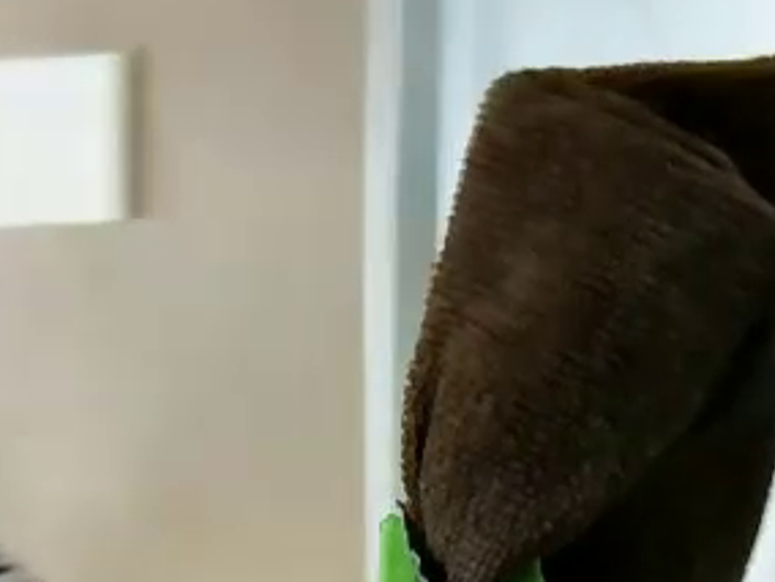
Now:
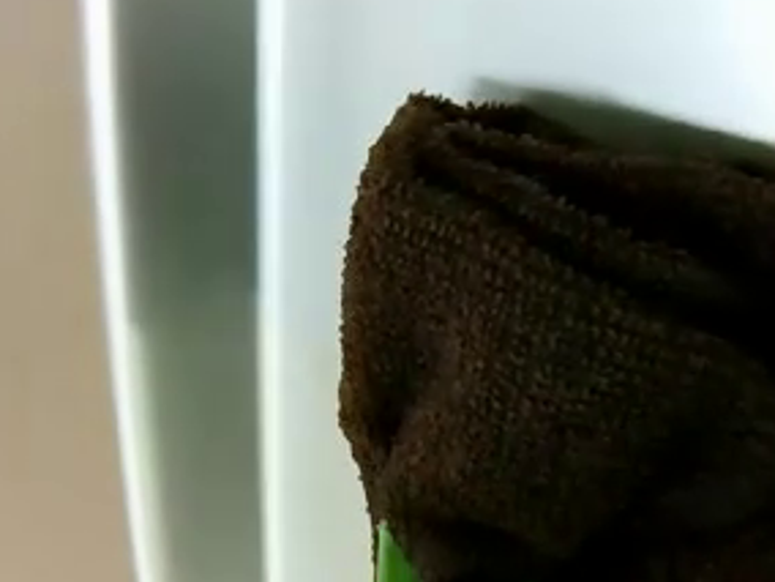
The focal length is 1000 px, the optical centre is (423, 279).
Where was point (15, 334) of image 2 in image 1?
[322, 306]
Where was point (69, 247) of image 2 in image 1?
[363, 232]
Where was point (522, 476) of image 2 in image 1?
moved
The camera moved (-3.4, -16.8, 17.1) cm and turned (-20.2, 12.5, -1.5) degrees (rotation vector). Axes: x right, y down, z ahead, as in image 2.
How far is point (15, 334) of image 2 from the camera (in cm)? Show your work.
Same point in image 1: (322, 306)
Lens distortion: too large to triangulate
Depth: about 26.0 cm
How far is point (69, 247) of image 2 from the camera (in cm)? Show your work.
Same point in image 1: (363, 232)
Lens distortion: too large to triangulate
Depth: about 22.8 cm
